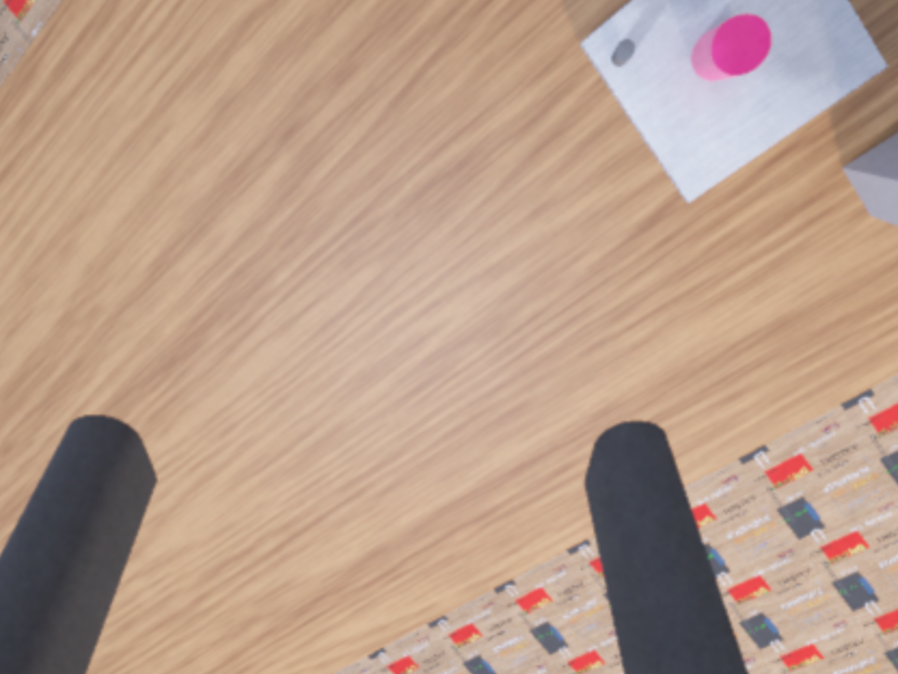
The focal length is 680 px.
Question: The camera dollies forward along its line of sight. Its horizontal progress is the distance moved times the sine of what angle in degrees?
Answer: 21°

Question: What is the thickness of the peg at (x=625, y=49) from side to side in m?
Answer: 0.009 m

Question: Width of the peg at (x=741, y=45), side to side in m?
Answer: 0.024 m

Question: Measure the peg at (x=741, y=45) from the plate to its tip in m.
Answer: 0.061 m

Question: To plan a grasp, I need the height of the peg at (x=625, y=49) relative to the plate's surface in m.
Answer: 0.056 m

